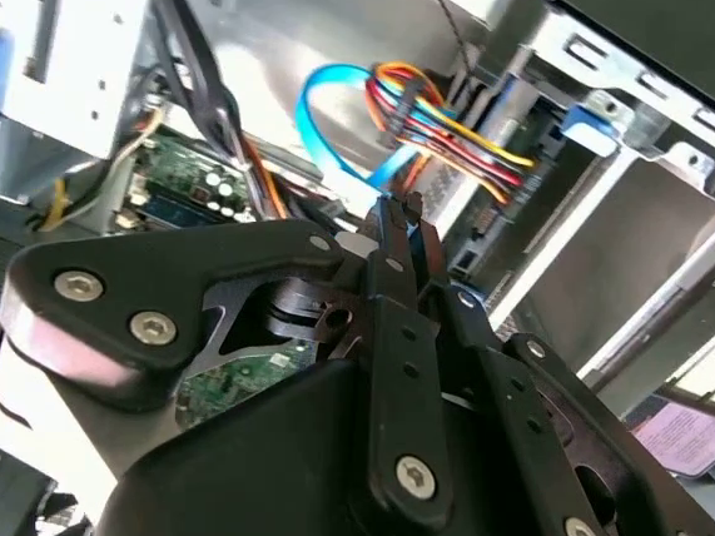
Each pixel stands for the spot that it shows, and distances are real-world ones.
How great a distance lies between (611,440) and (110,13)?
0.165 meters

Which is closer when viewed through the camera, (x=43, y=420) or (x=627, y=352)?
(x=43, y=420)

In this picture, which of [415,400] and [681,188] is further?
[681,188]

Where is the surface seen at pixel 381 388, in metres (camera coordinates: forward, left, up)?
(0.076, -0.004, -0.019)

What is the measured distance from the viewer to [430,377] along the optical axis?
0.084 meters

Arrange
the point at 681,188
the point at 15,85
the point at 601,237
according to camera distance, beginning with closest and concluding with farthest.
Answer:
the point at 15,85
the point at 681,188
the point at 601,237

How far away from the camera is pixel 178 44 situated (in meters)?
0.178

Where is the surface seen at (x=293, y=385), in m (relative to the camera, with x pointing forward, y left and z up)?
(0.079, 0.010, -0.019)

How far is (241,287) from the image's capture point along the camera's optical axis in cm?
9.4

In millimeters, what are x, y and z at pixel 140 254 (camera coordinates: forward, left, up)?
(83, 36, 2)

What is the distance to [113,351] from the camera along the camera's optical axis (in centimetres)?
6.5

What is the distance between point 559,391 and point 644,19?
100 millimetres

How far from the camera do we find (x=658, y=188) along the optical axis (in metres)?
0.223

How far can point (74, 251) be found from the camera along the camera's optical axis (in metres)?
0.076

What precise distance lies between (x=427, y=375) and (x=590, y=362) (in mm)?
138

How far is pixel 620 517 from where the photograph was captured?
0.088 m

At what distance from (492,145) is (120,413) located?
136mm

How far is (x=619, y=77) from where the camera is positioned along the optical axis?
13.9 centimetres

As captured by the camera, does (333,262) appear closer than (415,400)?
No

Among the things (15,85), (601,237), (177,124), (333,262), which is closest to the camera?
(333,262)

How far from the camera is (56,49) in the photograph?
144 millimetres

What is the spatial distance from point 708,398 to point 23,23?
0.533 metres

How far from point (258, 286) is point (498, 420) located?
5.1 centimetres
